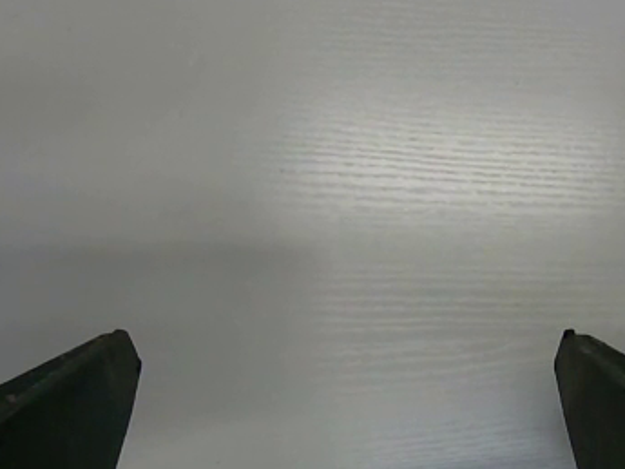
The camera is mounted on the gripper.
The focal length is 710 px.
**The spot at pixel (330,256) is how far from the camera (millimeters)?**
293 mm

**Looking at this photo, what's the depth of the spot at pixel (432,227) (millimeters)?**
299 mm

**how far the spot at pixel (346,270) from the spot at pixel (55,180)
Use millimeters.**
117 mm

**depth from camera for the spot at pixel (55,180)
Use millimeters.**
274 mm

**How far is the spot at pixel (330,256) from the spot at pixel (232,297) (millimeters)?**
43 mm

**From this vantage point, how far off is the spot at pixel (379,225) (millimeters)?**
296 mm

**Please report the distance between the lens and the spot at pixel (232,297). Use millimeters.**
288 mm

